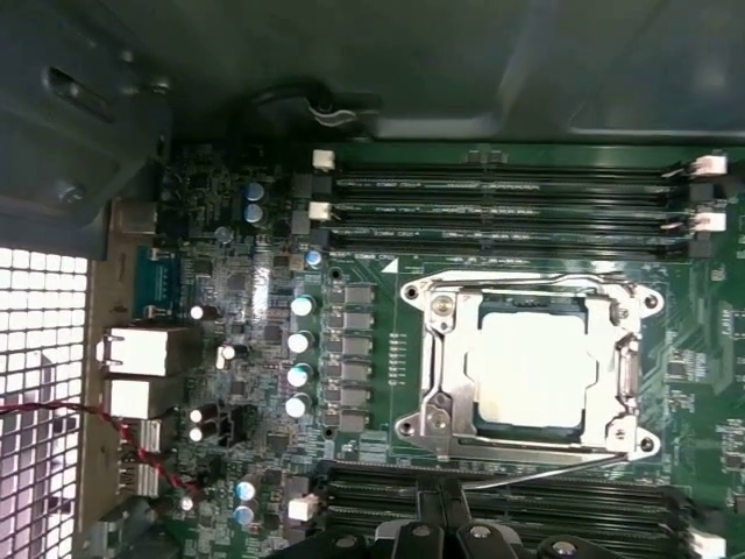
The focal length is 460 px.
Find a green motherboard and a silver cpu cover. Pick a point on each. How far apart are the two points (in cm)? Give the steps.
Green motherboard: at (245, 264), depth ≈ 19.3 cm
Silver cpu cover: at (531, 354), depth ≈ 18.2 cm
Difference in the image plane ≈ 12.1 cm
Depth difference = 19.3 − 18.2 = 1.1 cm
Straight-line distance = √(difference in the image plane² + depth difference²) = √(12.1² + 1.1²) = 12.1 cm
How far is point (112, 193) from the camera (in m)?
0.150
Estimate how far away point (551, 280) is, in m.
0.185
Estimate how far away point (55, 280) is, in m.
0.164
